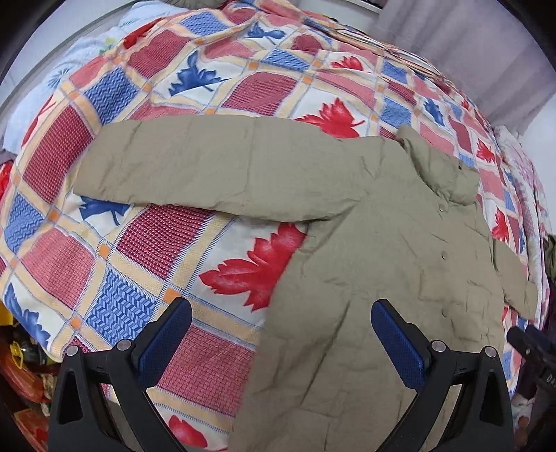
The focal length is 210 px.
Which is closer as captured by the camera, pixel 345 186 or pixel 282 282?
pixel 282 282

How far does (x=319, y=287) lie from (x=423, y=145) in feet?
1.154

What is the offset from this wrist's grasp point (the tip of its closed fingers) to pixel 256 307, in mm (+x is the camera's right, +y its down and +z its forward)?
(-26, 46, 108)

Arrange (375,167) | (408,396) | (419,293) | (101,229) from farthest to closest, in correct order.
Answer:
1. (375,167)
2. (419,293)
3. (101,229)
4. (408,396)

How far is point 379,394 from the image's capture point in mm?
191

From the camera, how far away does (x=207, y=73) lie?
1.073ft

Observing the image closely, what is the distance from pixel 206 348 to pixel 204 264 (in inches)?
3.87

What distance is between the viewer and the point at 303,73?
0.364 meters

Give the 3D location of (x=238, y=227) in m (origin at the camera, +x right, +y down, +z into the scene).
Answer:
(-0.051, -0.013, 0.260)

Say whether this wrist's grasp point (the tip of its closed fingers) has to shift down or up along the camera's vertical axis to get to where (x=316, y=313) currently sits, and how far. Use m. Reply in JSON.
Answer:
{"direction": "down", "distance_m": 0.047}

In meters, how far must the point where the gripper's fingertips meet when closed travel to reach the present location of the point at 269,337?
0.102

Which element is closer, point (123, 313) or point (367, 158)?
point (123, 313)

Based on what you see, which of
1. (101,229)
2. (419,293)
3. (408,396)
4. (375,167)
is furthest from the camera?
(375,167)

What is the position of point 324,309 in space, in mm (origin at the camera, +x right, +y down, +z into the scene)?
(49, 79, 224)

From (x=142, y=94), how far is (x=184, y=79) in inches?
3.46

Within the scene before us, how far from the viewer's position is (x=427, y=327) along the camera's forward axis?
0.775ft

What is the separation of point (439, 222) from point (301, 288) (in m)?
0.305

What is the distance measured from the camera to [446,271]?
0.937 feet

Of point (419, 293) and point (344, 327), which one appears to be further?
point (419, 293)

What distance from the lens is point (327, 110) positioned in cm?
35.8

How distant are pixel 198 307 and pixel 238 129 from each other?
24.1cm

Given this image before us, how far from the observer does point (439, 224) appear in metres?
0.321

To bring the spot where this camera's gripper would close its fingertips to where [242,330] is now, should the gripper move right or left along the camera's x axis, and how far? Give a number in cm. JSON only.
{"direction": "left", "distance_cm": 4.2}

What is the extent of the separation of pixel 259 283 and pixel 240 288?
2.4 centimetres

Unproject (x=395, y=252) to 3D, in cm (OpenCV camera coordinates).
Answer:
(16.3, 2.1, 27.1)

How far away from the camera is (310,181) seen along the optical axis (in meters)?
0.263

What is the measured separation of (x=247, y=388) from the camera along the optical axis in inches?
6.92
